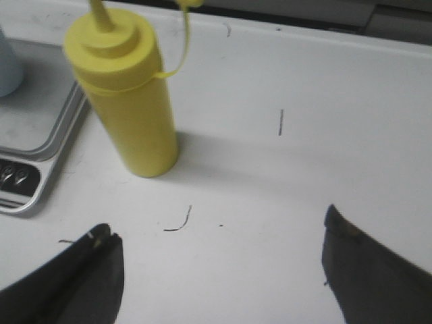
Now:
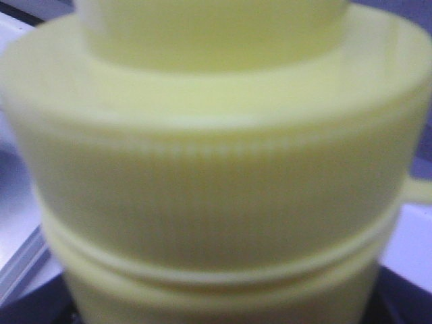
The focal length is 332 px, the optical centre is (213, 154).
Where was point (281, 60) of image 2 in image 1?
out of view
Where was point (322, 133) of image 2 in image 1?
out of view
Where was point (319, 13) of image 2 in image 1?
out of view
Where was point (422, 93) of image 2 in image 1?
out of view
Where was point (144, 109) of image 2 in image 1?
out of view
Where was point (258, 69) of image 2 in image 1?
out of view
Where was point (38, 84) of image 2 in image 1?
out of view
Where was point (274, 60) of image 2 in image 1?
out of view
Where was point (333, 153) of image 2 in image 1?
out of view
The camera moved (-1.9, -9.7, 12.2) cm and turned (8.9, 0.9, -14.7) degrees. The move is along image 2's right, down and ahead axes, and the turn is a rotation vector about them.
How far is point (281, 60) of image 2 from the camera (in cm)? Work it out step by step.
Match in image 1: out of view, so can't triangulate
Depth ≈ 23.1 cm
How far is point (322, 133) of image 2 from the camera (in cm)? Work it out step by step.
Match in image 1: out of view, so can't triangulate
Depth ≈ 19.5 cm
